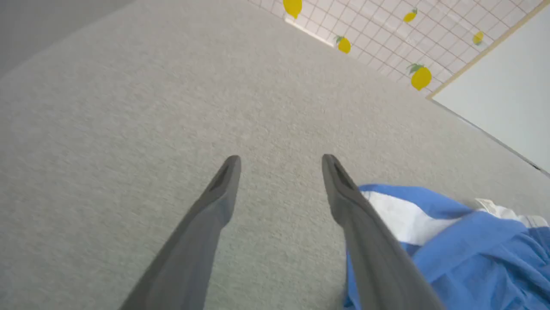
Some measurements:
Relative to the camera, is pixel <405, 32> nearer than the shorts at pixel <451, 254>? no
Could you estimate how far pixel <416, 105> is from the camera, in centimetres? Approximately 36.2 cm.
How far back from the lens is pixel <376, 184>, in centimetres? Depth: 22.6 cm.
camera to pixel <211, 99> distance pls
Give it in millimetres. It's 225 mm away.
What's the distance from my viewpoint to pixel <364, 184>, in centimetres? It's roughly 22.6 cm from the lens.
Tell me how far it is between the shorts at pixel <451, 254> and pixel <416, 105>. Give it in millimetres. approx 259 mm
